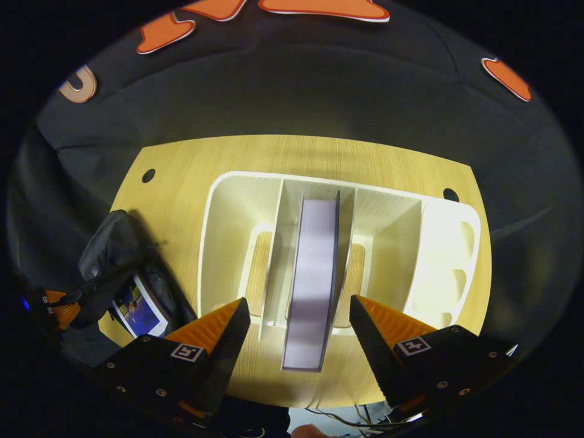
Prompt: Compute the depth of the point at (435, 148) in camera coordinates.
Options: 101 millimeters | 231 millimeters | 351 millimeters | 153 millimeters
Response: 351 millimeters

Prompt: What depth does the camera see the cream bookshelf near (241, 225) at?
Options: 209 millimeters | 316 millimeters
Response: 316 millimeters

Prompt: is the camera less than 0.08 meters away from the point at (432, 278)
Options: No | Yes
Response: No

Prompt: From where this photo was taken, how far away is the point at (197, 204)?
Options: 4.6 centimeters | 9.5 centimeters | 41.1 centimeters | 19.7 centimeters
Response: 41.1 centimeters

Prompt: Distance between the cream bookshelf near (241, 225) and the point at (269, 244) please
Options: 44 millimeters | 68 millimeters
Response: 68 millimeters

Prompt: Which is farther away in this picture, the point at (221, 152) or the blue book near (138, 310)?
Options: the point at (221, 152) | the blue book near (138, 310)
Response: the point at (221, 152)

